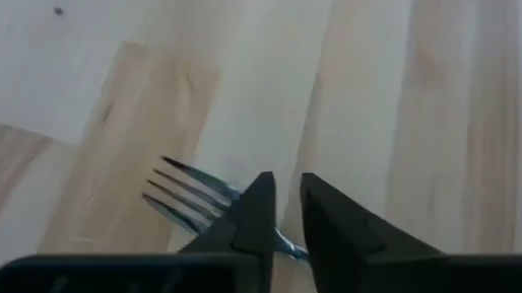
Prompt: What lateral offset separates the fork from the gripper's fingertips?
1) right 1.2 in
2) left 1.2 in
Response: 2)

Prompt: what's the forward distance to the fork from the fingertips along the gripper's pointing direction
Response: 0.9 in

